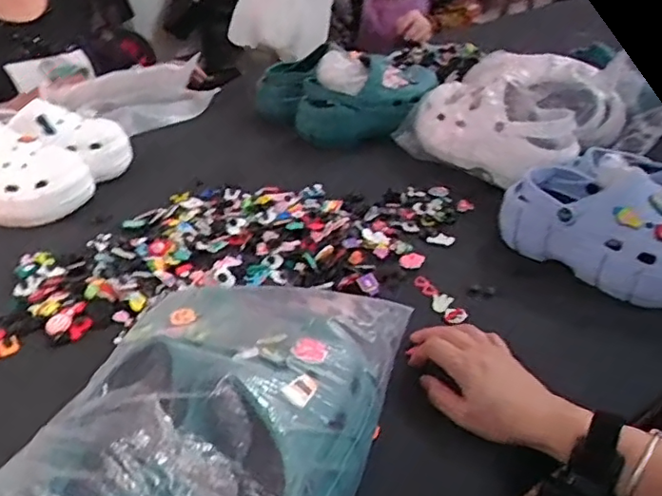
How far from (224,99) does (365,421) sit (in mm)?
716

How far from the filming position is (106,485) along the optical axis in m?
0.322

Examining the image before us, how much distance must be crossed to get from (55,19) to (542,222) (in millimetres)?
981

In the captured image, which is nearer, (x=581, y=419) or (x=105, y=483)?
(x=105, y=483)

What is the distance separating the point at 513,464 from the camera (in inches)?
20.49

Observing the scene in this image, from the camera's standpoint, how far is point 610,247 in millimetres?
646

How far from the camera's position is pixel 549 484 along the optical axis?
0.499 m

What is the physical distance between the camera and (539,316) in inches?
25.22

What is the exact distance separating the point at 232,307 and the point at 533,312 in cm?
32.7

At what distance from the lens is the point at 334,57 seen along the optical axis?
991 mm

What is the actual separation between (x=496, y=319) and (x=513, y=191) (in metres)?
0.178

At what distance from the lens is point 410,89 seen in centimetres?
101.4

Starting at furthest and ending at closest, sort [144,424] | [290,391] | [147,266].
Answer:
1. [147,266]
2. [290,391]
3. [144,424]

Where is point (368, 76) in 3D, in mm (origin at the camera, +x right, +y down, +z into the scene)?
(60, -276, 963)

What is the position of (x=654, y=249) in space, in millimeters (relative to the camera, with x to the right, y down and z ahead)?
(335, 1, 619)

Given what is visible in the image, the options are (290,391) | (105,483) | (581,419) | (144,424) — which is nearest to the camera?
(105,483)

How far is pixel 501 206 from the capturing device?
2.479ft

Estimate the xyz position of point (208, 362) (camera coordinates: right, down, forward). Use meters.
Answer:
(-0.088, 0.083, 0.432)

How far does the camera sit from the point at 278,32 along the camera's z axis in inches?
50.28

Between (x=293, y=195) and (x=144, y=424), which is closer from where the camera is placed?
(x=144, y=424)

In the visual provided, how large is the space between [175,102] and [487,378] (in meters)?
0.841

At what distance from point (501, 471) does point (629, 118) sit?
62.4 cm

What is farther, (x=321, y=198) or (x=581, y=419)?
(x=321, y=198)
